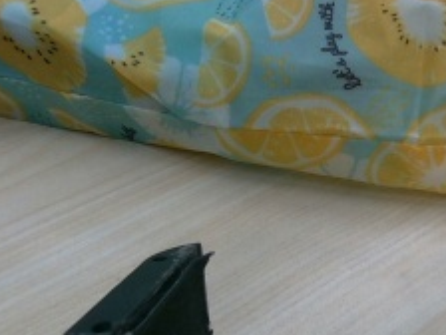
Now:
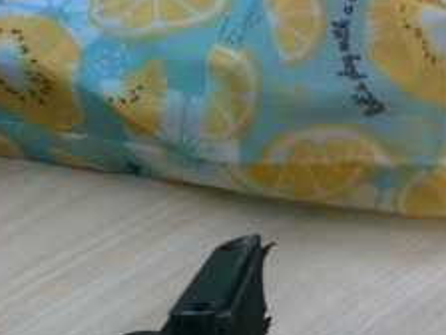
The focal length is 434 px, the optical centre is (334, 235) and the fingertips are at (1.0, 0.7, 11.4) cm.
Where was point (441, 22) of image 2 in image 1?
[414, 9]
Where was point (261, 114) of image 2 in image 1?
[251, 83]
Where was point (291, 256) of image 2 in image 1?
[271, 218]
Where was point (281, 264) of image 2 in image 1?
[261, 225]
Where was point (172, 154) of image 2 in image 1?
[166, 118]
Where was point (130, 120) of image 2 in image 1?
[130, 82]
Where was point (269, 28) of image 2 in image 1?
[262, 6]
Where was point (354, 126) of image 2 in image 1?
[333, 98]
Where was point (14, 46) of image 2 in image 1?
[26, 8]
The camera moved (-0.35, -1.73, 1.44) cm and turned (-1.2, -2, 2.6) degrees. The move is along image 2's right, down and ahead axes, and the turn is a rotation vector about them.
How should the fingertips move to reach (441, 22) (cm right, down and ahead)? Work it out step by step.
In image 1: (414, 9)
Lens distortion: small
With the camera's turn undone = (414, 9) rotated by (1.2, 2, -2.6) degrees = (420, -8)
Shift in y = -8 − 22 = -30 px
Pixels from centre = -8 − 235 = -243 px
Depth = (focal length × move down − pixels from centre × move ahead) / shift = (434 × (-1.73) − (-243) × 1.44) / (-30) = (-750.82 − (-349.92)) / (-30) = -400.9 / (-30) = 13.4 cm
Right of the camera = (x − centre x) × depth / focal length = (441 − 334) × 13.4 / 434 = 3.3 cm
Down from the camera = (y − centre y) × depth / focal length = (22 − 235) × 13.4 / 434 = -6.6 cm
Offset = (right, down, depth) − fingertips = (3.3, -6.6, 13.4) − (1.0, 0.7, 11.4) = (2.3, -7.3, 2.0) cm
Between the fingers? no
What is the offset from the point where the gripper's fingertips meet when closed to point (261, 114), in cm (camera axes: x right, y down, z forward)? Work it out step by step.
In image 1: (251, 83)
Lens distortion: small
With the camera's turn undone = (251, 83) rotated by (1.2, 2, -2.6) degrees = (259, 77)
Shift in y = 77 − 114 = -37 px
Pixels from centre = 77 − 235 = -158 px
Depth = (focal length × move down − pixels from centre × move ahead) / shift = (434 × (-1.73) − (-158) × 1.44) / (-37) = (-750.82 − (-227.52)) / (-37) = -523.3 / (-37) = 14.1 cm
Right of the camera = (x − centre x) × depth / focal length = (261 − 334) × 14.1 / 434 = -2.4 cm
Down from the camera = (y − centre y) × depth / focal length = (114 − 235) × 14.1 / 434 = -3.9 cm
Offset = (right, down, depth) − fingertips = (-2.4, -3.9, 14.1) − (1.0, 0.7, 11.4) = (-3.4, -4.6, 2.7) cm
Between the fingers? no
